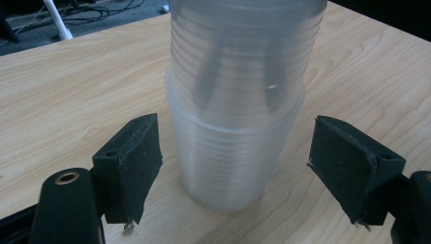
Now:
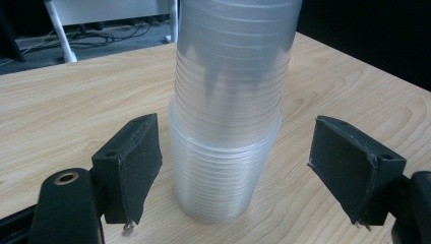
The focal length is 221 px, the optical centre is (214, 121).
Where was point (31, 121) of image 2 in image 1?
[24, 109]
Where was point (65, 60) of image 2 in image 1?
[61, 38]
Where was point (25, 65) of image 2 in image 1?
[21, 46]
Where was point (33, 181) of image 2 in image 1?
[32, 174]
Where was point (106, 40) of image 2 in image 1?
[101, 14]
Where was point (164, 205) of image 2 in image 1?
[173, 195]
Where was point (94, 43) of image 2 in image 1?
[88, 18]
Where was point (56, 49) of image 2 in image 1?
[50, 26]
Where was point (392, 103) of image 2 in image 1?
[417, 68]
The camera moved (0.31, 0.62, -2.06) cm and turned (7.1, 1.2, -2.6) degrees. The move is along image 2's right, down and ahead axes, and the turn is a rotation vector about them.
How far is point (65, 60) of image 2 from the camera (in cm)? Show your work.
In image 1: (61, 38)
Lens distortion: small
Corrected for the turn = (61, 38) rotated by (-7.1, -1.2, 2.6) degrees = (64, 60)
Shift in x = 64 − 65 = -1 px, too small to triangulate
Depth by eye ≈ 143.8 cm
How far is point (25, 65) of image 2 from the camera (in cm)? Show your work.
In image 1: (21, 46)
Lens distortion: small
Corrected for the turn = (21, 46) rotated by (-7.1, -1.2, 2.6) degrees = (23, 66)
Shift in x = 23 − 25 = -2 px, too small to triangulate
Depth by eye ≈ 140.6 cm
